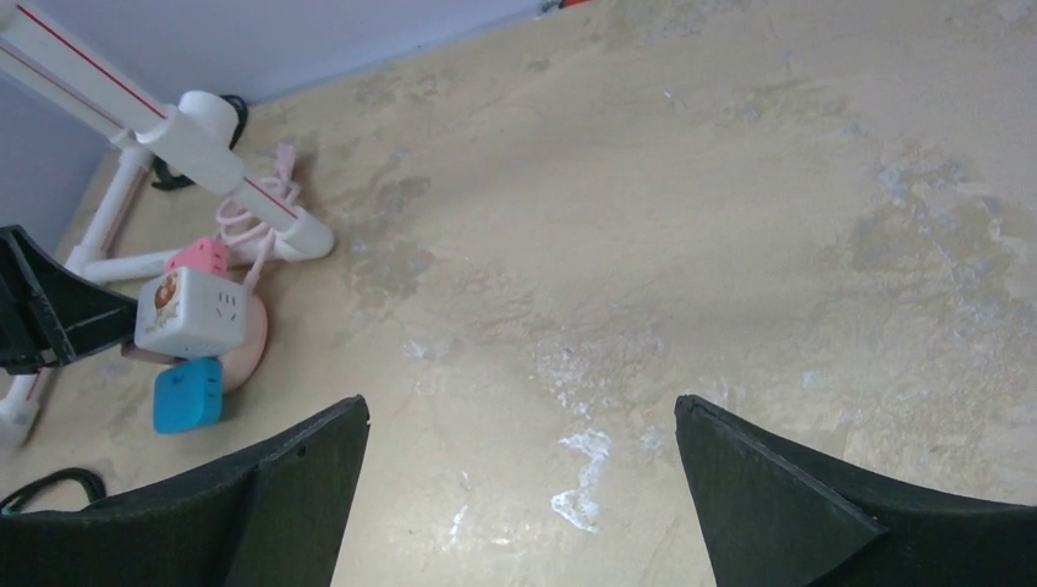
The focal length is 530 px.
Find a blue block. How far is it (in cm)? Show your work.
Location: (188, 384)
Opposite edges: (187, 361), (187, 429)
Size in pixels = 429 - 361 = 68 px
Physical size ≈ 5.7 cm
Distance = focal length * physical size / size in pixels = 530 * 5.7 / 68 = 44.4 cm
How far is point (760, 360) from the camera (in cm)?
31.4
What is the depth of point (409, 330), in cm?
42.3
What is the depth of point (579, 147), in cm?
43.3
